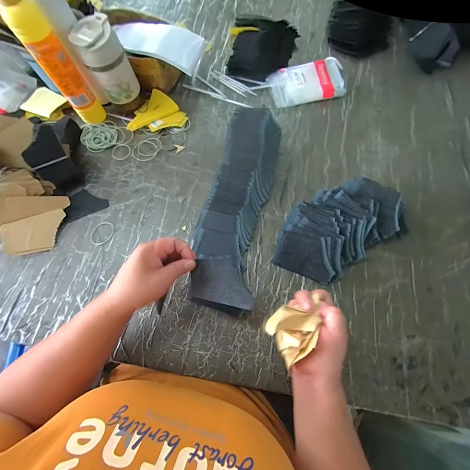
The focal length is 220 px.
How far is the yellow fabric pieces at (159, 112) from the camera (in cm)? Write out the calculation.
Edge pixels: (129, 121), (186, 121)
Physical size ≈ 13.2 cm
Apparent size = 186 − 129 = 57 px
Distance from the camera = focal length × physical size / apparent size = 220 × 13.2 / 57 = 50.9 cm
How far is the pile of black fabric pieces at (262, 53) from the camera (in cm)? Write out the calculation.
Edge pixels: (232, 48), (295, 47)
Physical size ≈ 16.0 cm
Apparent size = √((295 − 232)² + (48 − 47)²) = 63 px
Distance from the camera = focal length × physical size / apparent size = 220 × 16.0 / 63 = 55.9 cm
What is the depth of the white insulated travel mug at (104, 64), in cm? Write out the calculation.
Edge pixels: (81, 18), (127, 104)
Physical size ≈ 19.6 cm
Apparent size = √((127 − 81)² + (104 − 18)²) = 98 px
Distance from the camera = focal length × physical size / apparent size = 220 × 19.6 / 98 = 44.0 cm
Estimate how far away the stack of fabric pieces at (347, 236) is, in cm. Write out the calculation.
Edge pixels: (279, 267), (395, 190)
Physical size ≈ 25.2 cm
Apparent size = √((395 − 279)² + (267 − 190)²) = 139 px
Distance from the camera = focal length × physical size / apparent size = 220 × 25.2 / 139 = 39.9 cm
